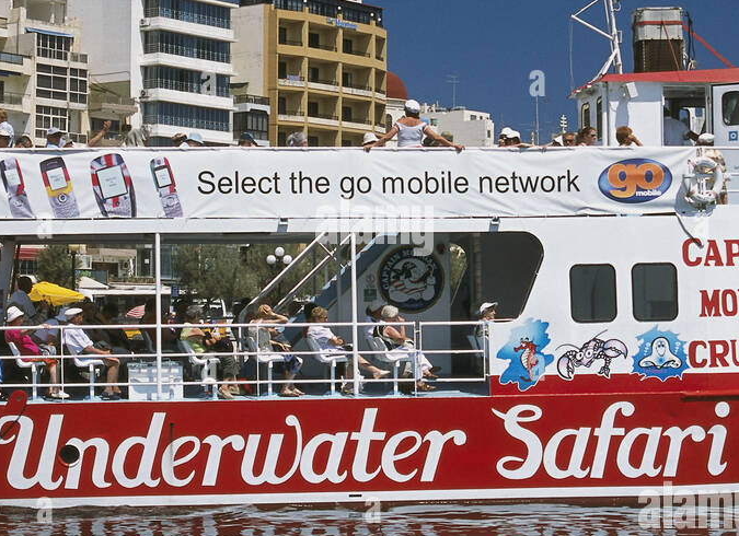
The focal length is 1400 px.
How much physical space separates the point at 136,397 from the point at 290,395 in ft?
5.76

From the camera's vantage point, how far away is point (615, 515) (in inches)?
616

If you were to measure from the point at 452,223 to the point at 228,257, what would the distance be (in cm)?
4760

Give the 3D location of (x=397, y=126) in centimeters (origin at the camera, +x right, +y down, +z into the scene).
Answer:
(34, -169, 1670)

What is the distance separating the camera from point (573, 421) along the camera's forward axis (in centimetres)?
1557

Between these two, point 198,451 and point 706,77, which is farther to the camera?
point 706,77

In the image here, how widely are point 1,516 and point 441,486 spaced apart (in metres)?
4.94

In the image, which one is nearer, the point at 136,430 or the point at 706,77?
the point at 136,430

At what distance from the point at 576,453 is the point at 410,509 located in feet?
6.56

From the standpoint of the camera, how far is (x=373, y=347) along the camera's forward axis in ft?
53.2

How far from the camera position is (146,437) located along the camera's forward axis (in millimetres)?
15573

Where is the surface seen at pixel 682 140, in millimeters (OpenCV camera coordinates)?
(4264, -1736, 19061)

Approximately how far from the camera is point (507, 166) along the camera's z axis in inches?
644

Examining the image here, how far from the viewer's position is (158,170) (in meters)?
16.2

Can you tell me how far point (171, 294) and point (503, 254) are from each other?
477 centimetres

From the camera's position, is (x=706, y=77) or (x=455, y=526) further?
(x=706, y=77)

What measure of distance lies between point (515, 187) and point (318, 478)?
4085mm

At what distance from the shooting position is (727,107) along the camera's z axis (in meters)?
18.7

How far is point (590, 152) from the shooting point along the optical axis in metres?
16.4

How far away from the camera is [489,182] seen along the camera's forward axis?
1635 centimetres

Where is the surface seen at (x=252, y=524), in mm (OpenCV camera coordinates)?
(-1280, 2807, 15289)
